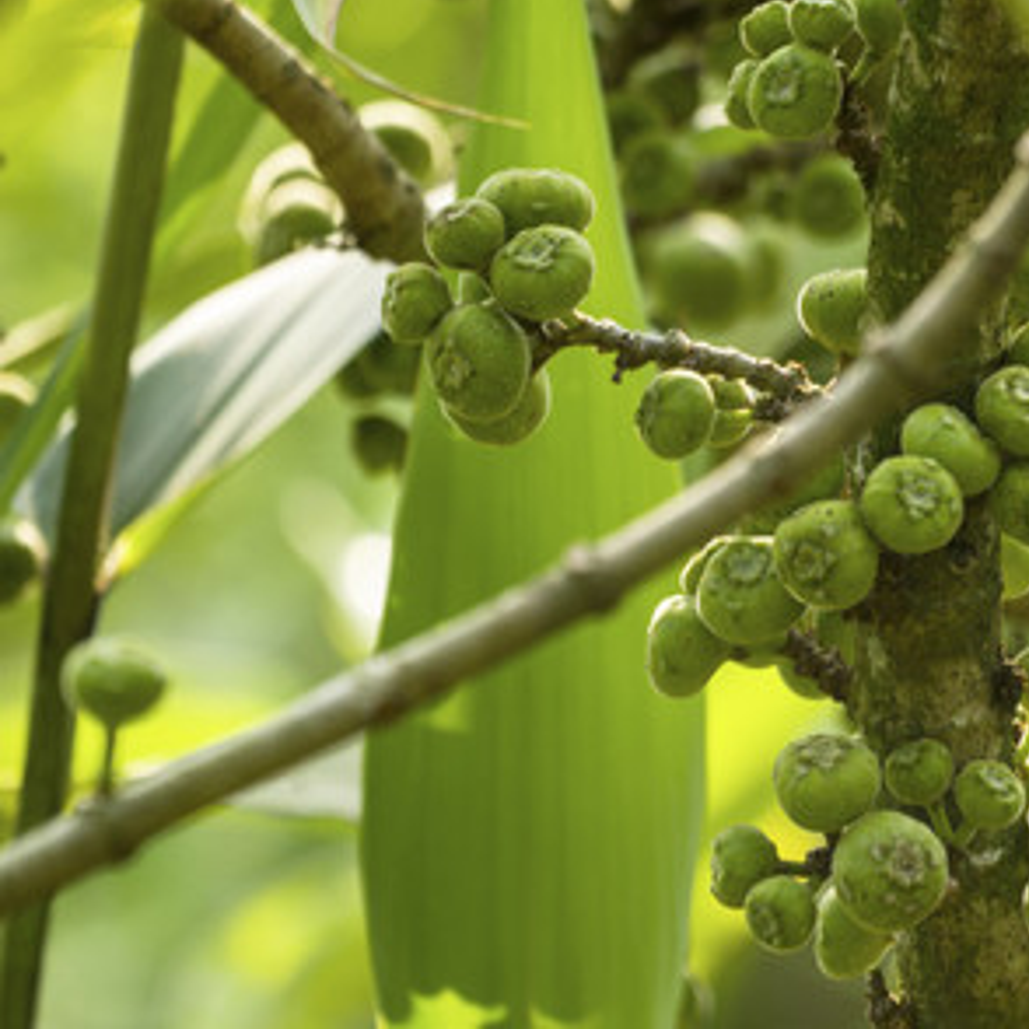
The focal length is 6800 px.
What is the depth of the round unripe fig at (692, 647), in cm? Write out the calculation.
Edge pixels: (686, 594), (686, 698)
Real size ≈ 2.3 cm
Size in pixels = 698 − 594 = 104 px
Depth = focal length × real size / size in pixels = 6800 × 2.3 / 104 = 150.4 cm
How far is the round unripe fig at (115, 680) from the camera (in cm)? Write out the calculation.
Edge pixels: (61, 682), (169, 682)
Real size ≈ 2.6 cm
Size in pixels = 169 − 61 = 108 px
Depth = focal length × real size / size in pixels = 6800 × 2.6 / 108 = 163.7 cm
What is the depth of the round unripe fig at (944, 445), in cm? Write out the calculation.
Edge pixels: (907, 415), (997, 479)
Real size ≈ 2.4 cm
Size in pixels = √((997 − 907)² + (479 − 415)²) = 110 px
Depth = focal length × real size / size in pixels = 6800 × 2.4 / 110 = 148.4 cm
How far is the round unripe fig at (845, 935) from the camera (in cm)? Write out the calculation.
Edge pixels: (817, 896), (886, 957)
Real size ≈ 2.0 cm
Size in pixels = √((886 − 817)² + (957 − 896)²) = 92 px
Depth = focal length × real size / size in pixels = 6800 × 2.0 / 92 = 147.8 cm
